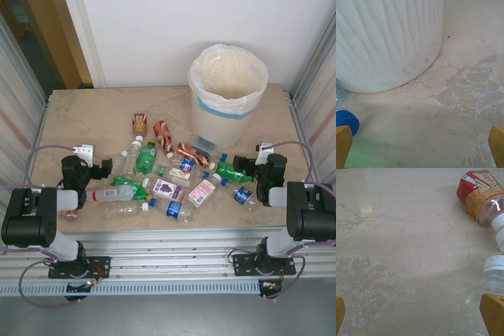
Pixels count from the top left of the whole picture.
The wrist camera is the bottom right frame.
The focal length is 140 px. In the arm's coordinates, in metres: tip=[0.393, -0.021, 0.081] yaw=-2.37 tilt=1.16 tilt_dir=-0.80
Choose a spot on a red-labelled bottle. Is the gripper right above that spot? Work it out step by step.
Red-labelled bottle: at (481, 194)
Spot straight below the gripper: (410, 323)
Gap right in the picture: about 0.111 m
Gap up in the picture: about 0.173 m
Picture right, in the arm's axes = (cos(yaw), sin(yaw)) = (cos(-2.37), sin(-2.37)) = (-0.717, -0.697)
Picture up, in the arm's axes = (-sin(yaw), cos(yaw)) = (0.697, -0.717)
Move = gap right * picture right + gap up * picture up = 0.111 * (-0.717, -0.697) + 0.173 * (0.697, -0.717) = (0.041, -0.201) m
Target = tip + move = (0.393, -0.021) + (0.041, -0.201) = (0.434, -0.222) m
Length of the move = sqrt(0.041^2 + (-0.201)^2) = 0.205 m
Lined up (within 0.02 m)? 0.205 >= 0.02, so no
